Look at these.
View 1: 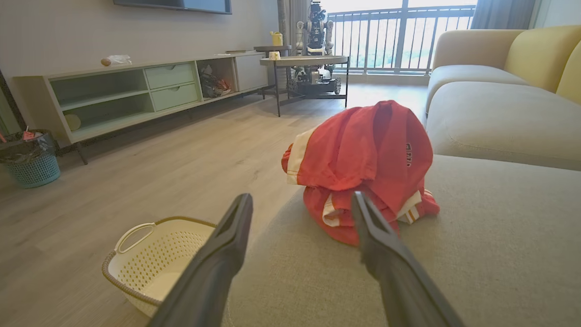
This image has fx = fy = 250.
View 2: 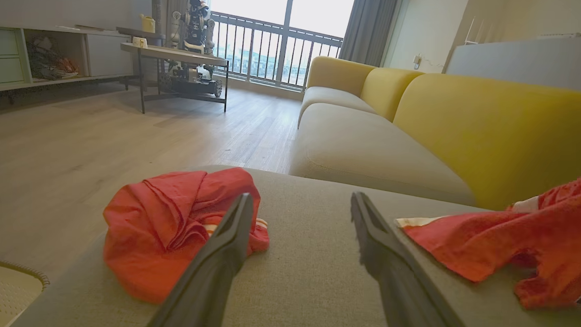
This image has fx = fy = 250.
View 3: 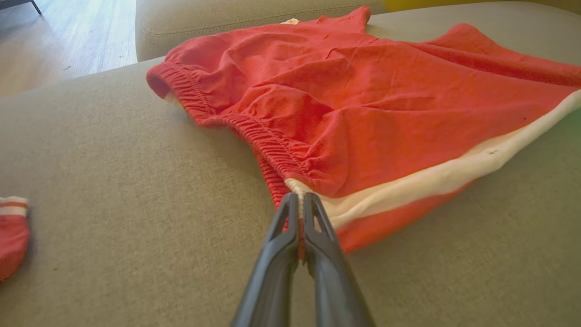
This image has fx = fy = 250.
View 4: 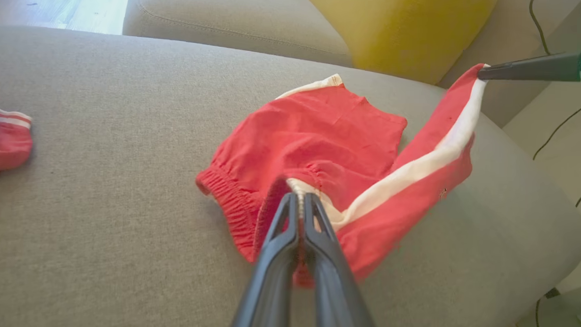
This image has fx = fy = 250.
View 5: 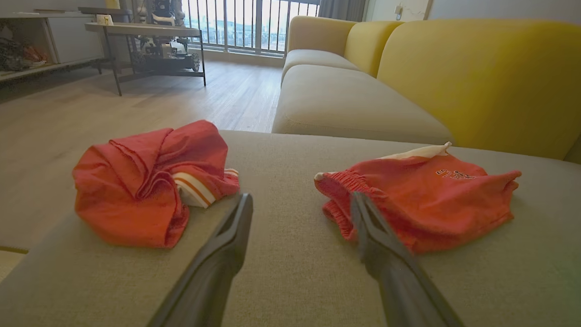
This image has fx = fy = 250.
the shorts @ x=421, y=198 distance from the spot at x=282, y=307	8.1 inches.
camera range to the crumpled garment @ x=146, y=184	11.0 inches.
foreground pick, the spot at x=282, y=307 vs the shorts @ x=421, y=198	The spot at x=282, y=307.
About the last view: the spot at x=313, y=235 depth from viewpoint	10.8 inches.
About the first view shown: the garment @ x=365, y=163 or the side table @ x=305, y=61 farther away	The side table.
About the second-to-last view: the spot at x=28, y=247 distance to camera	6.1 inches.
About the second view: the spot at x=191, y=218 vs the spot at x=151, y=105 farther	The spot at x=151, y=105.
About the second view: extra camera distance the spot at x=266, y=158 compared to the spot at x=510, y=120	33.7 inches.
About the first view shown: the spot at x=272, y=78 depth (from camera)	117.3 inches.
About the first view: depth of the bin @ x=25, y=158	47.4 inches.
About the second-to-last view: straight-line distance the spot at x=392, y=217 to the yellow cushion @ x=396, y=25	26.7 inches.
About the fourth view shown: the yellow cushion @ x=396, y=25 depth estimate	25.0 inches.
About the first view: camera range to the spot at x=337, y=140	12.0 inches.
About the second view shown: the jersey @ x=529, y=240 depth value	12.0 inches.
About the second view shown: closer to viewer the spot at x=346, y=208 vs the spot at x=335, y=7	The spot at x=346, y=208.
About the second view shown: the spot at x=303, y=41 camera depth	135.1 inches.
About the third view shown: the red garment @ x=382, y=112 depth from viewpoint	6.7 inches.
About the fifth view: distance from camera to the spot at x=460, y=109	30.4 inches.
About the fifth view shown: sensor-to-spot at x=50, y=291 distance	8.4 inches.
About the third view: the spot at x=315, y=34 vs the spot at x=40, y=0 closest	The spot at x=315, y=34.
